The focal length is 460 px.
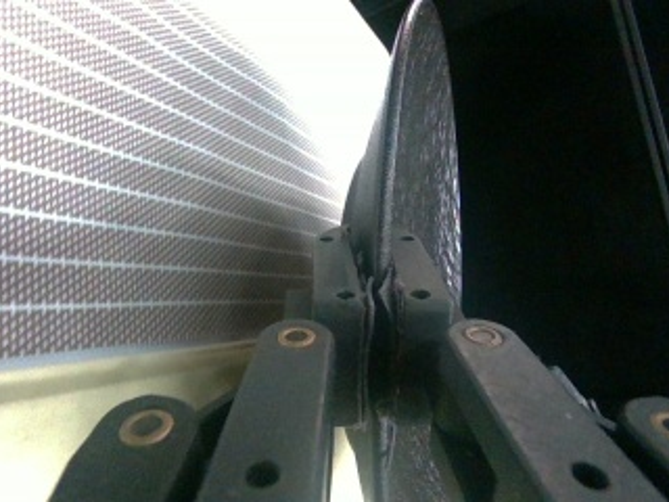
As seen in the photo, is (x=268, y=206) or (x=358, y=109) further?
(x=358, y=109)

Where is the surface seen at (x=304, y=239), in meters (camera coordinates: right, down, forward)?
(-0.017, -0.006, 0.250)

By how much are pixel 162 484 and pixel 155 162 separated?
138mm

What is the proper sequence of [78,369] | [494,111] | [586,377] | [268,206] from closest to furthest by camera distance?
[78,369]
[268,206]
[586,377]
[494,111]

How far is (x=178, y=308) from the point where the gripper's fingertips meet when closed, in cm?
7.8

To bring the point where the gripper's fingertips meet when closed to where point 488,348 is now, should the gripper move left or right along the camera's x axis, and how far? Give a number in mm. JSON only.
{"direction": "right", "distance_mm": 18}

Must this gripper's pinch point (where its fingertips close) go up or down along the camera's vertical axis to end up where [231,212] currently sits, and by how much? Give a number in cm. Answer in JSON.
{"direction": "up", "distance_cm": 2.5}

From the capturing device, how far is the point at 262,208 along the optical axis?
220 millimetres

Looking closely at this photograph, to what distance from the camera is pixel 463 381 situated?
6.6 centimetres

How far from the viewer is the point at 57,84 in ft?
0.439

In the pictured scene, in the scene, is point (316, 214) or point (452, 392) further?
point (316, 214)

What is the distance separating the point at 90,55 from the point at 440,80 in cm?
14.0

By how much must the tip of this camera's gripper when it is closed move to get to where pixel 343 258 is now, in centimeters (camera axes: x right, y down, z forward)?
(-0.4, -0.6, -0.8)

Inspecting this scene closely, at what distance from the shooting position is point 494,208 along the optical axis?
1214mm

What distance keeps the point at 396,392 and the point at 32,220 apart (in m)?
0.105

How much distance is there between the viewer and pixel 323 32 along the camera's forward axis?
1.109 ft

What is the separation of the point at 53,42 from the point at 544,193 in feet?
3.944

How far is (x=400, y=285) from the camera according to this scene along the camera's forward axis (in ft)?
0.287

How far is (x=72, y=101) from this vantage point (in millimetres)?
137

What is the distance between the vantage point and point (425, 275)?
0.092 m

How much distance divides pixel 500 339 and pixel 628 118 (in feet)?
4.175

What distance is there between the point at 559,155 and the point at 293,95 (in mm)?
1078

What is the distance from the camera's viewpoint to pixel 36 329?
115 mm

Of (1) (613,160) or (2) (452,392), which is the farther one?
(1) (613,160)

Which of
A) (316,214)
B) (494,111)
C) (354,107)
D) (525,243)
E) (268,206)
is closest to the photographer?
(268,206)

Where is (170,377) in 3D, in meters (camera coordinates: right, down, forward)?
(-0.054, 0.041, 0.147)

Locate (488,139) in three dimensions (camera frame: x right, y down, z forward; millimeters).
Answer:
(417, -305, 1246)
